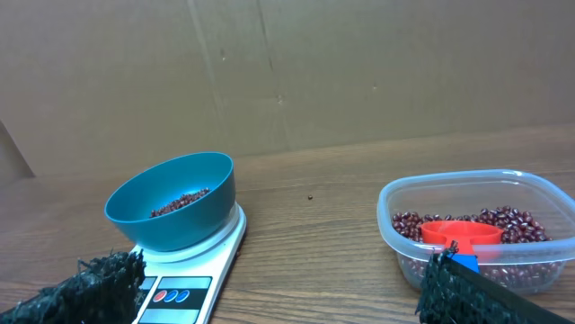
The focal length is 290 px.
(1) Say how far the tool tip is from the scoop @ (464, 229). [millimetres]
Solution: 241 mm.
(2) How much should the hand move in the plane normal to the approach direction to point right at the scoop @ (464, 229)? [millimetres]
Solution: Right 165 mm, then down 97 mm.
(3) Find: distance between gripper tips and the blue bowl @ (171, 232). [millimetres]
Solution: 264 mm.
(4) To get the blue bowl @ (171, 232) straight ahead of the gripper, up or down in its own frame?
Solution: Down.
